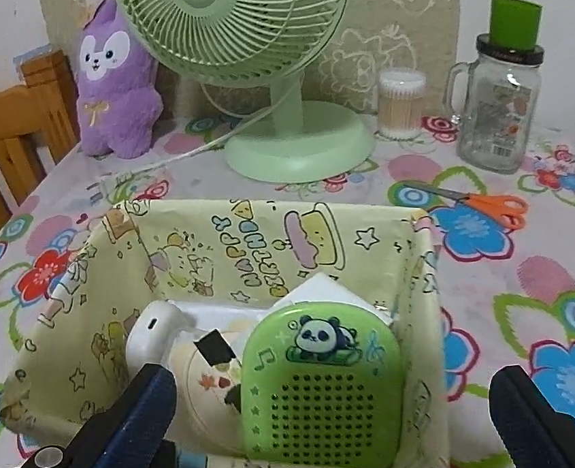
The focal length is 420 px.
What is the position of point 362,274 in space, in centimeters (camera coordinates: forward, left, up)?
(24.9, -4.5, -2.4)

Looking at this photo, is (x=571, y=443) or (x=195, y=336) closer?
(x=571, y=443)

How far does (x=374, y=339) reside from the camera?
0.573ft

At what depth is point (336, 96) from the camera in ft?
1.782

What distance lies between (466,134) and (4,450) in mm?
512

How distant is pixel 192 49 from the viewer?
321 mm

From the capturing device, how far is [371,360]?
0.173 metres

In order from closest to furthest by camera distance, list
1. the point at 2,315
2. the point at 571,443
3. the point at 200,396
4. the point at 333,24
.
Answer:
the point at 571,443 < the point at 200,396 < the point at 333,24 < the point at 2,315

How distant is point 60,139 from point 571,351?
2.320ft

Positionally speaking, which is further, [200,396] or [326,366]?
[200,396]

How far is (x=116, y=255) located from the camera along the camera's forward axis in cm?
24.9

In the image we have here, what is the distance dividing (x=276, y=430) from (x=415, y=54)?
1.567 ft

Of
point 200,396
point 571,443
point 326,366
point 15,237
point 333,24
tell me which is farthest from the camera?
point 15,237

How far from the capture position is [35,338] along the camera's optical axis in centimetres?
18.0

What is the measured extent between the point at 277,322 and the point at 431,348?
0.066m

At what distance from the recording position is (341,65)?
515 millimetres

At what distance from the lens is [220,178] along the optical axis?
451mm

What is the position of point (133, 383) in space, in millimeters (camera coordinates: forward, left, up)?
(100, 41, -38)

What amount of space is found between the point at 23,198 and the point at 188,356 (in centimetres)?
68.9

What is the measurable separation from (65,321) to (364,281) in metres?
0.176

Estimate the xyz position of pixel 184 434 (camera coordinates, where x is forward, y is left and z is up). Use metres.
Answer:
(0.194, 0.055, -0.102)

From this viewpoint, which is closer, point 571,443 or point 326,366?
point 571,443

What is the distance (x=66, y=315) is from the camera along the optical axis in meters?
0.202
